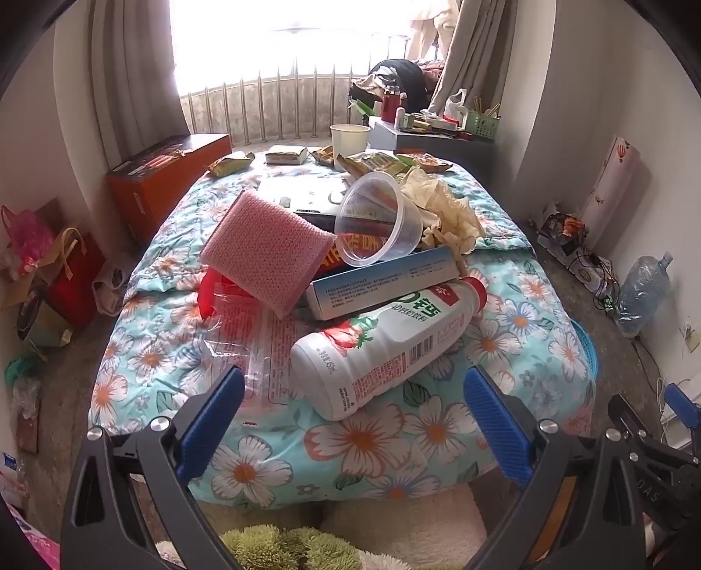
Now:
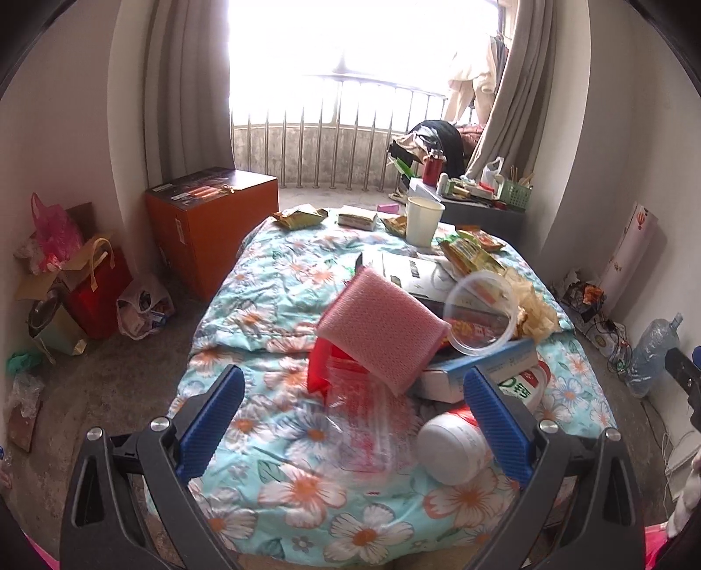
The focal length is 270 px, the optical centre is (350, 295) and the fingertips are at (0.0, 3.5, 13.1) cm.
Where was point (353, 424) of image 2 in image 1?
[229, 348]
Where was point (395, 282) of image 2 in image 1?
[282, 202]
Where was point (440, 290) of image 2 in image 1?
[337, 204]
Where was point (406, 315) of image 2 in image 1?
[282, 231]
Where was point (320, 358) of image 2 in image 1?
[208, 286]
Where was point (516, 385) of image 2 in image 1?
[418, 301]
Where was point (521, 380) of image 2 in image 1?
[428, 295]
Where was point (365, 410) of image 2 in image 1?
[246, 334]
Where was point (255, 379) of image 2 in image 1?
[164, 316]
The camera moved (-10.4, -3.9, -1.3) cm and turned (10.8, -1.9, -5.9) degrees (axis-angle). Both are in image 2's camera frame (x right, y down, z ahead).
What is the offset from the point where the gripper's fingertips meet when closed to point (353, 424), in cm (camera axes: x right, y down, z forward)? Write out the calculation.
In image 1: (229, 348)
Lens distortion: too large to triangulate
Estimated depth ≈ 21.4 cm
Right of the camera ≈ 0.2 cm
Down from the camera ≈ 11.1 cm
Offset = (right, down, depth) - fingertips = (0.2, 11.1, 21.4) - (0.0, 3.5, 13.1) = (0.2, 7.6, 8.3) cm
If I closed now, would that point be between the fingertips? no
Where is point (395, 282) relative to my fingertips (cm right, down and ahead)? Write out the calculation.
In image 1: (282, 202)
Lens distortion: small
Without the rotation = (282, 202) rotated by (-10.8, 1.9, 5.9) degrees = (301, 251)
Disparity in x = 301 - 395 = -94 px
Pixels from centre = 301 - 350 = -49 px
Depth = (focal length * move right - pixels from centre * move ahead) / disparity = (270 * (-10.4) - (-49) * (-1.3)) / (-94) = (-2808 - 63.7) / (-94) = -2871.7 / (-94) = 30.5 cm
Right of the camera = (x - centre x) * depth / focal length = (395 - 350) * 30.5 / 270 = 5.1 cm
Down from the camera = (y - centre y) * depth / focal length = (282 - 295) * 30.5 / 270 = -1.5 cm
Offset = (right, down, depth) - fingertips = (5.1, -1.5, 30.5) - (0.0, 3.5, 13.1) = (5.1, -5.0, 17.4) cm
If I closed now, would that point be between the fingertips? no
